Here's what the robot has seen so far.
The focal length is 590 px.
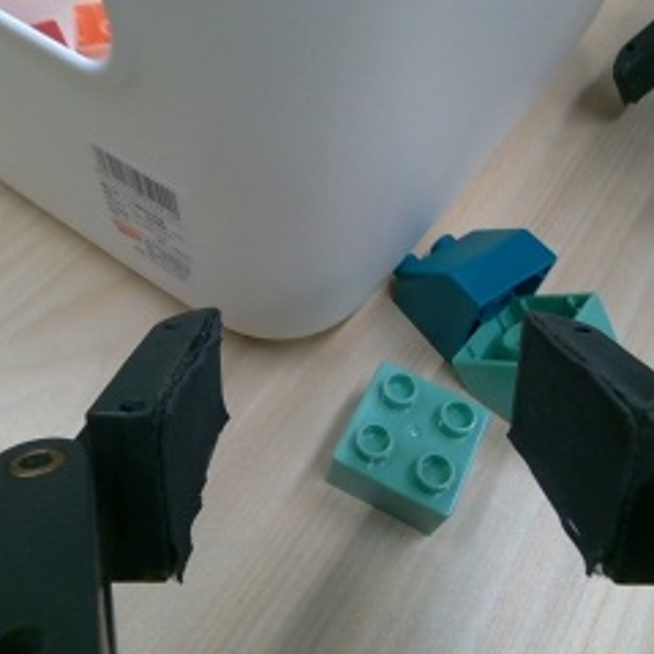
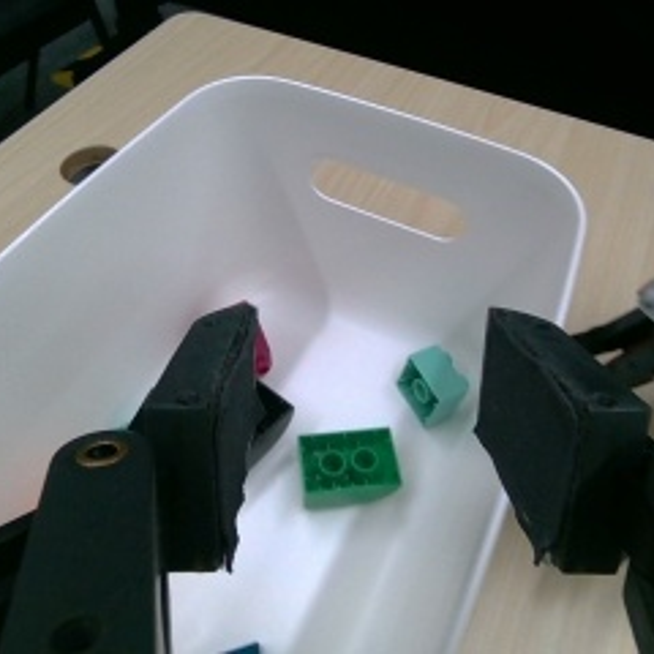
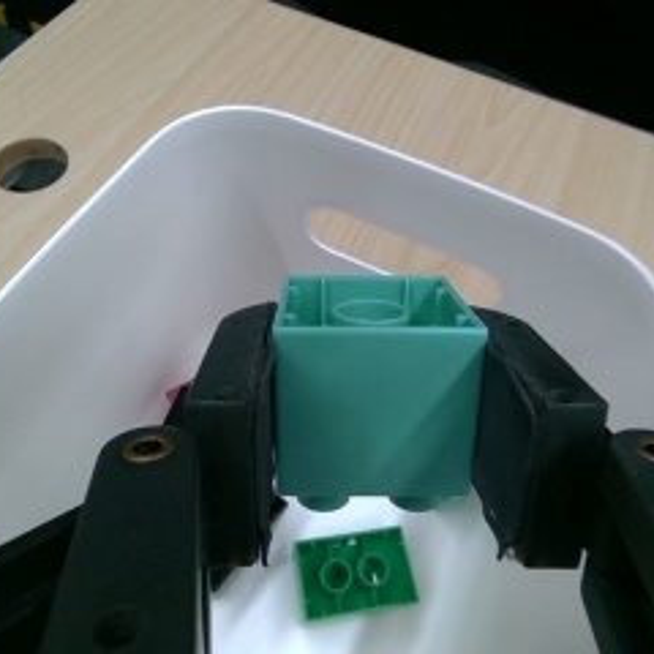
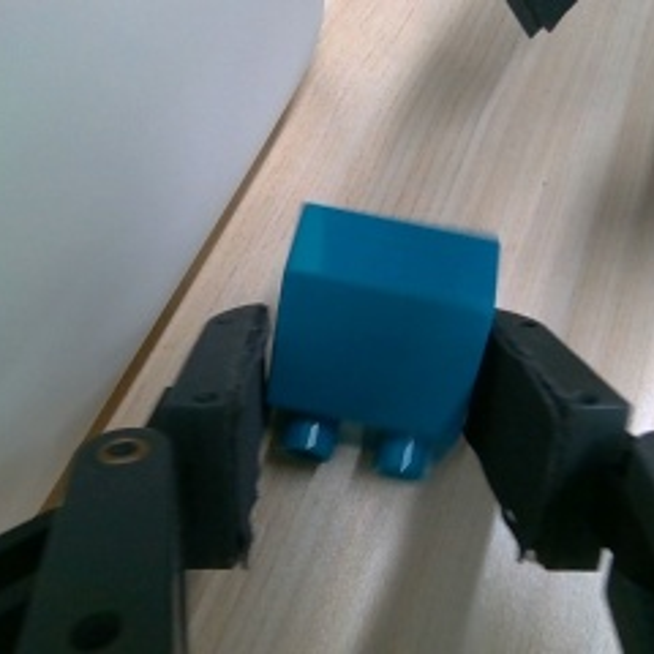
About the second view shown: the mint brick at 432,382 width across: 3.2 cm
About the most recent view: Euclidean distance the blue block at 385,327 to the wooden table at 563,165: 8.2 cm
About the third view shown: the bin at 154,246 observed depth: 22.3 cm
